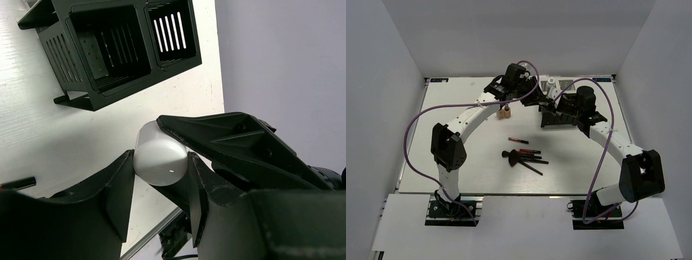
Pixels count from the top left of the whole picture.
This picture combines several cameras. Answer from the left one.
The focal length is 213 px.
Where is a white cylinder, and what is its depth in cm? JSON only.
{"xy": [159, 162], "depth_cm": 13.4}
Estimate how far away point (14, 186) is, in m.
0.281
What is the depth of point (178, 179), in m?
0.141
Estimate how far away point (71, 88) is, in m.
0.271
